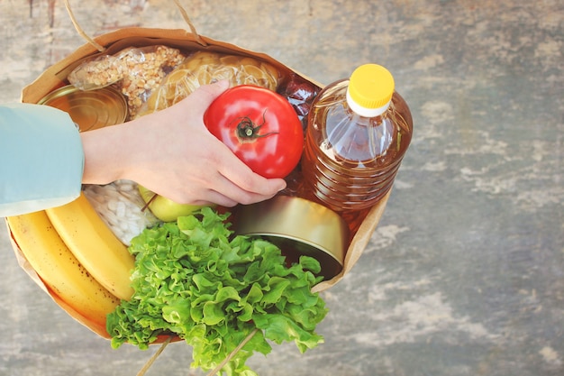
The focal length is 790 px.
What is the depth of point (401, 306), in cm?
94.0
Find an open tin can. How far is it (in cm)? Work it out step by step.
Position in the image: (297, 230)
Edges: (237, 207), (346, 248)
Apparent span = √((346 − 237)² + (248 − 207)²) = 116 px
Physical span ≈ 10.0 cm
Depth = focal length × physical span / apparent span = 790 × 10.0 / 116 = 68.1 cm
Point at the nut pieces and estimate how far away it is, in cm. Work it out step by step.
Position in the image: (129, 72)
Edges: (70, 82), (183, 59)
Apparent span = √((183 − 70)² + (82 − 59)²) = 115 px
Physical span ≈ 10.5 cm
Depth = focal length × physical span / apparent span = 790 × 10.5 / 115 = 72.1 cm
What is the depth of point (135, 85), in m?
0.73
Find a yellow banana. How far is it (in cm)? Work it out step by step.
Position in the image: (60, 267)
Edges: (15, 216), (104, 325)
Apparent span = √((104 − 15)² + (325 − 216)²) = 141 px
Physical span ≈ 12.0 cm
Depth = focal length × physical span / apparent span = 790 × 12.0 / 141 = 67.2 cm
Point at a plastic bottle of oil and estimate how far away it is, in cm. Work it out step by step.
Position in the image: (355, 143)
Edges: (337, 212), (375, 64)
Apparent span = √((375 − 337)² + (212 − 64)²) = 153 px
Physical span ≈ 12.8 cm
Depth = focal length × physical span / apparent span = 790 × 12.8 / 153 = 66.1 cm
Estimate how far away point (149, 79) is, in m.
0.73
